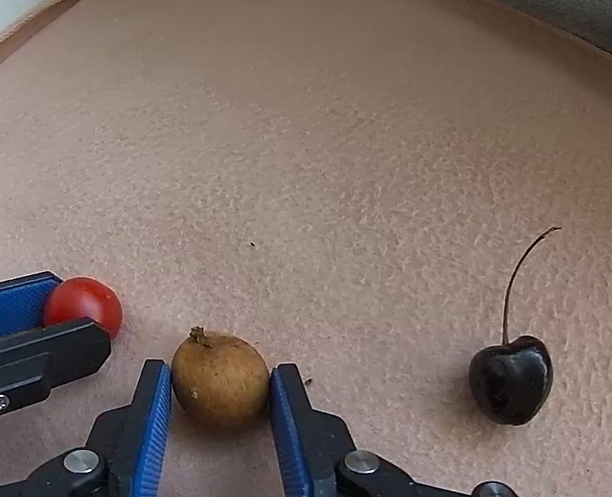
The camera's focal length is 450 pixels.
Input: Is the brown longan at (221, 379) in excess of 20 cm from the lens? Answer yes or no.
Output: no
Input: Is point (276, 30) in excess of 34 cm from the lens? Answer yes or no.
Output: no
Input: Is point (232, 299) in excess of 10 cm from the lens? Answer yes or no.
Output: yes
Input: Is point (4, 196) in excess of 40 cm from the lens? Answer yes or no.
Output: no
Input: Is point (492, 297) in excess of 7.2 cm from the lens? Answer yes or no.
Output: yes
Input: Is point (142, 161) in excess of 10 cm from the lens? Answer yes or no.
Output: yes
